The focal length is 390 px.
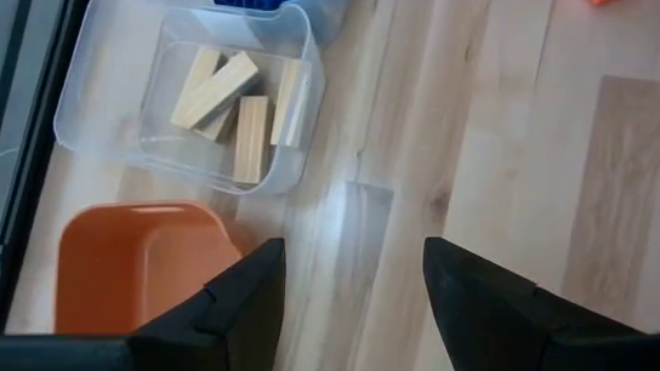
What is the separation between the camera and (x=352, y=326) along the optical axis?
0.316 m

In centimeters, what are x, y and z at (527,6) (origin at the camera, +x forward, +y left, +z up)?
(31.6, -15.6, 14.2)

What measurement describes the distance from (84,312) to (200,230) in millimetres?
113

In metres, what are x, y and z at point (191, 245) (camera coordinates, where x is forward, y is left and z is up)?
(0.352, 0.126, -0.054)

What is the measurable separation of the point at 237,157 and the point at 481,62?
0.216 m

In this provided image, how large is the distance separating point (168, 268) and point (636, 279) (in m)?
0.370

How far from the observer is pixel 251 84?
1.131ft

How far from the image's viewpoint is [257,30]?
0.324m

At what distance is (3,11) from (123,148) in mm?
229

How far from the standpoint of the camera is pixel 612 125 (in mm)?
292

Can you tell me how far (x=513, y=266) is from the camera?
29.5 cm

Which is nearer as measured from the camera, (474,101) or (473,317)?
(473,317)

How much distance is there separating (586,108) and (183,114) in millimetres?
328

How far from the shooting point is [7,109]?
40.6 centimetres

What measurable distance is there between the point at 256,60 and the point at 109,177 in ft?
0.622

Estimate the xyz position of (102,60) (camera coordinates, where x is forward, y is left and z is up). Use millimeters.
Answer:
(404, 240, 132)

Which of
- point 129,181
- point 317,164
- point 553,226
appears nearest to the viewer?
point 553,226

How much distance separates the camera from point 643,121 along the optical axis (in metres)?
0.288

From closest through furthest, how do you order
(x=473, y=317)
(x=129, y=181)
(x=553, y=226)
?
(x=473, y=317) < (x=553, y=226) < (x=129, y=181)

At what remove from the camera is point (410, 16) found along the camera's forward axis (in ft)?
1.102

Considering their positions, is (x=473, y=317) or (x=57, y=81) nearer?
(x=473, y=317)

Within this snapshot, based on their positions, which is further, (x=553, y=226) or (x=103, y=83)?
(x=103, y=83)

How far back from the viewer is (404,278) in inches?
12.28
